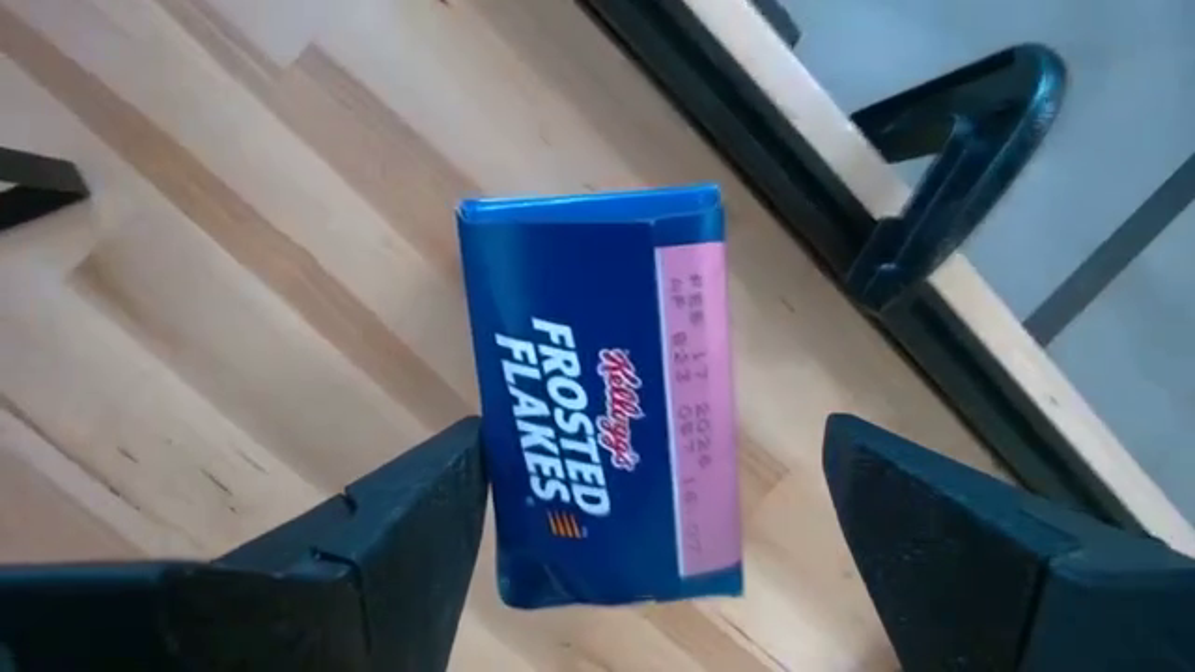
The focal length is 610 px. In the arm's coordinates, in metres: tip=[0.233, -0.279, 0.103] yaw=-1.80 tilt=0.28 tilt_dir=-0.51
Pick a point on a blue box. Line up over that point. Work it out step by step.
Blue box: at (598, 448)
Going straight down, the gripper lands at: (667, 441)
Gap right in the picture ≈ -0.013 m
Gap up in the picture ≈ 0.002 m
Picture right, in the arm's axes = (cos(yaw), sin(yaw)) = (cos(-1.80), sin(-1.80)) = (-0.227, -0.974)
Picture up, in the arm's axes = (-sin(yaw), cos(yaw)) = (0.974, -0.227)
Move = gap right × picture right + gap up × picture up = -0.013 × (-0.227, -0.974) + 0.002 × (0.974, -0.227) = (0.005, 0.012) m
Goal = tip + move = (0.233, -0.279) + (0.005, 0.012) = (0.238, -0.267) m
Length of the move = √(0.005² + 0.012²) = 0.013 m
Already lined up (within 0.02 m)? 0.013 < 0.02, so yes
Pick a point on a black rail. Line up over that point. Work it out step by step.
Black rail: at (800, 226)
Going straight down, the gripper lands at: (667, 441)
Gap right in the picture ≈ 0.063 m
Gap up in the picture ≈ 0.047 m
Picture right, in the arm's axes = (cos(yaw), sin(yaw)) = (cos(-1.80), sin(-1.80)) = (-0.227, -0.974)
Picture up, in the arm's axes = (-sin(yaw), cos(yaw)) = (0.974, -0.227)
Move = gap right × picture right + gap up × picture up = 0.063 × (-0.227, -0.974) + 0.047 × (0.974, -0.227) = (0.031, -0.072) m
Goal = tip + move = (0.233, -0.279) + (0.031, -0.072) = (0.264, -0.351) m
Length of the move = √(0.031² + (-0.072)²) = 0.078 m
Already lined up (within 0.02 m)? 0.078 ≥ 0.02, so no
